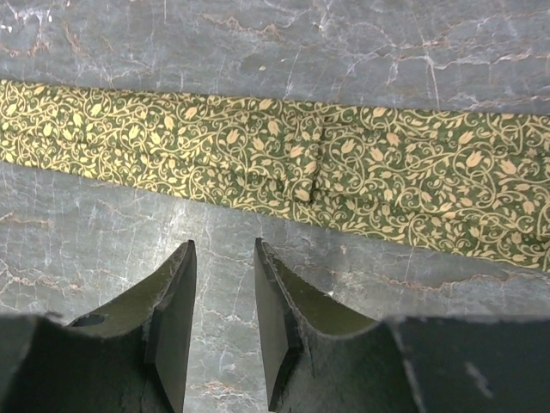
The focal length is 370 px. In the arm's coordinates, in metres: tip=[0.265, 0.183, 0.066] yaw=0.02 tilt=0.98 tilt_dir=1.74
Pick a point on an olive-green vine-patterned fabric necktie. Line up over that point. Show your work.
Olive-green vine-patterned fabric necktie: pixel (469, 184)
Where the gripper would land: (248, 245)
Error right in the image ~ 0.108 m
Error up in the image ~ 0.029 m
Image right, in the arm's axes = (cos(yaw), sin(yaw)) = (cos(0.02), sin(0.02)) = (1.000, 0.020)
Image up, in the arm's axes = (-sin(yaw), cos(yaw)) = (-0.020, 1.000)
Move = error right * image right + error up * image up = 0.108 * (1.000, 0.020) + 0.029 * (-0.020, 1.000) = (0.107, 0.031) m
New position = tip + move = (0.265, 0.183) + (0.107, 0.031) = (0.372, 0.214) m
Length of the move = sqrt(0.107**2 + 0.031**2) = 0.111 m
Lined up before moving (within 0.02 m)? 0.111 >= 0.02, so no
